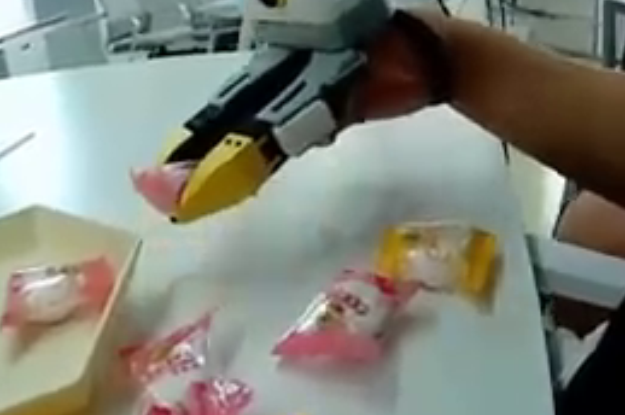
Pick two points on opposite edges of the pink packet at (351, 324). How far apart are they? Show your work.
Real span: about 3.8 cm
Edge pixels: (318, 295), (380, 349)
Span in the image = sqrt((380 - 318)^2 + (349 - 295)^2) = 82 px
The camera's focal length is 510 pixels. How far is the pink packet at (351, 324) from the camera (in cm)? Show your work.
Depth = focal length * real span / span in the image = 510 * 3.8 / 82 = 23.6 cm
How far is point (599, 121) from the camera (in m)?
0.276
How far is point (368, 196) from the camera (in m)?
0.363
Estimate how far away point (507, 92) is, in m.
0.300
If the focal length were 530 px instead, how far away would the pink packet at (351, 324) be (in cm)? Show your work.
Depth = focal length * real span / span in the image = 530 * 3.8 / 82 = 24.6 cm
